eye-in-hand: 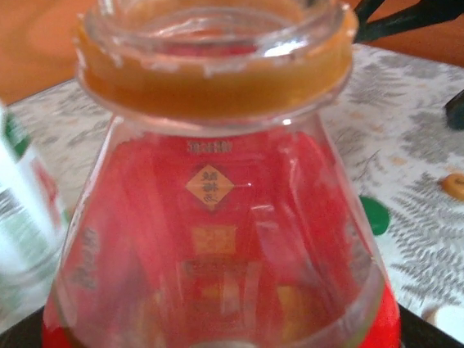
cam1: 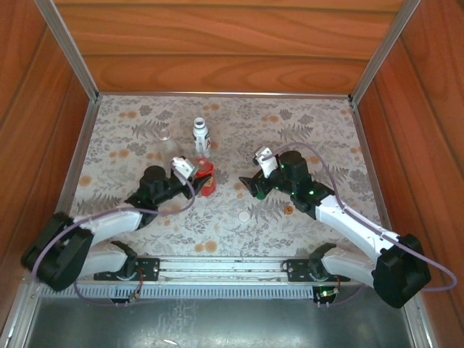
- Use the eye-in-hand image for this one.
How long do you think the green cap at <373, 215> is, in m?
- 0.034 metres.
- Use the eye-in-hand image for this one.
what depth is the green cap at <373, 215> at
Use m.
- 0.289 metres.
